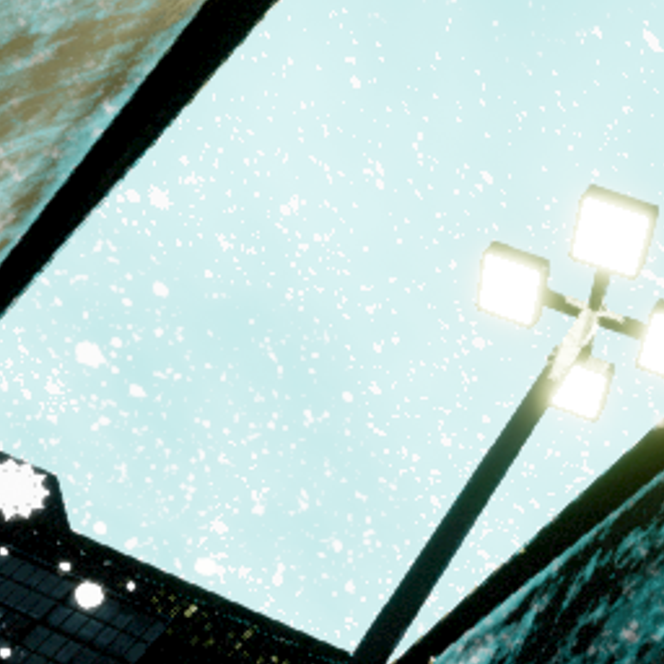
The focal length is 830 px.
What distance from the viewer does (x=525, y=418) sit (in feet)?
22.5

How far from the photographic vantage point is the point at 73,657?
10542 millimetres

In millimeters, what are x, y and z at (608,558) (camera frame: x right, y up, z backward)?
(697, -569, -1970)

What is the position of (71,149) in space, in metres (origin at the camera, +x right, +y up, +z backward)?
(-0.63, 0.43, -2.52)

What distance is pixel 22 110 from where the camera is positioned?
6.60ft

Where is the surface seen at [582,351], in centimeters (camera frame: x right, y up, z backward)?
(241, -17, -787)

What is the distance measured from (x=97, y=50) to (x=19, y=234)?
113 centimetres

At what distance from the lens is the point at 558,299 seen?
27.4 ft

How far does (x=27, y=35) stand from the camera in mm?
1700

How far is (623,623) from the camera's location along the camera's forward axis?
1.55 m

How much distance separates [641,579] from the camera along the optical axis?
164 cm

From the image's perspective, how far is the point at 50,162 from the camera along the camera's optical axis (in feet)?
8.19

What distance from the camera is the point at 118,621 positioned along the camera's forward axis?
10953mm
